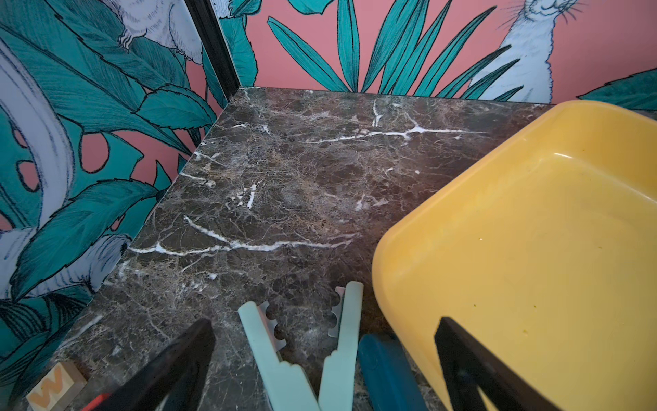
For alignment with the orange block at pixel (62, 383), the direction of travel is left.
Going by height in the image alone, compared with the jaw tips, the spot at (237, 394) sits lower.
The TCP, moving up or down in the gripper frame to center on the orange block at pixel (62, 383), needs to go 14.1 centimeters down.
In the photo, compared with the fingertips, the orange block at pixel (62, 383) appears lower.
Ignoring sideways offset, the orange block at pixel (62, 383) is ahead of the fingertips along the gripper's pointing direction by 5.1 centimeters.
